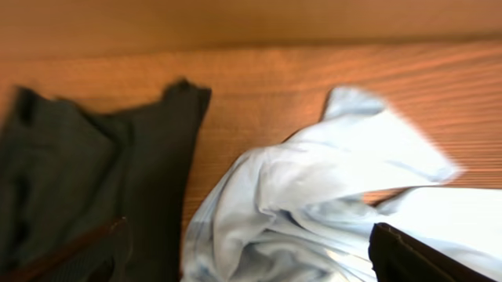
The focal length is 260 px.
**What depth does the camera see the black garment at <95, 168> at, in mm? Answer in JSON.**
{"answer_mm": 228}

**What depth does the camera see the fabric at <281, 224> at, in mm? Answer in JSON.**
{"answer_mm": 214}

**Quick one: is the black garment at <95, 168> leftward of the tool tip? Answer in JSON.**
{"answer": true}

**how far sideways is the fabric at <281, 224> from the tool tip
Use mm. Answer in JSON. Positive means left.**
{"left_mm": -25}

